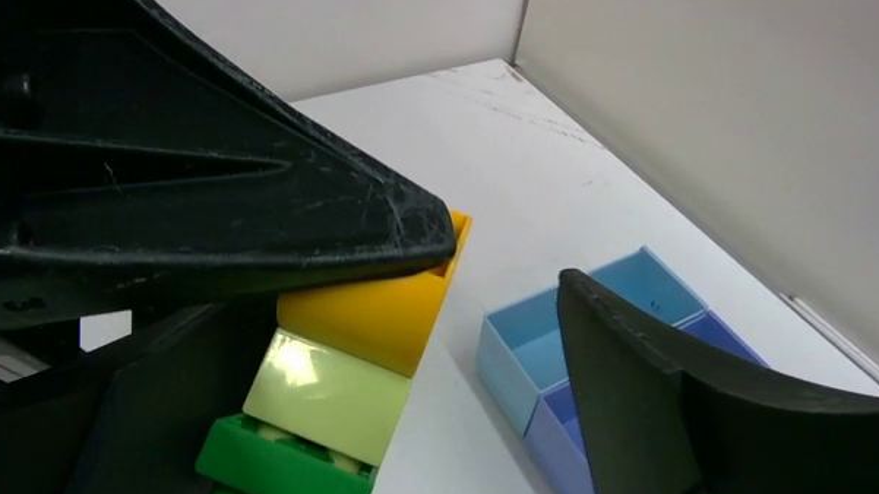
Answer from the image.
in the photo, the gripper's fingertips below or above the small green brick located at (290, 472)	above
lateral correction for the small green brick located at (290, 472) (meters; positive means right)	-0.02
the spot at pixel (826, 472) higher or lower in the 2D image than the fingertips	lower
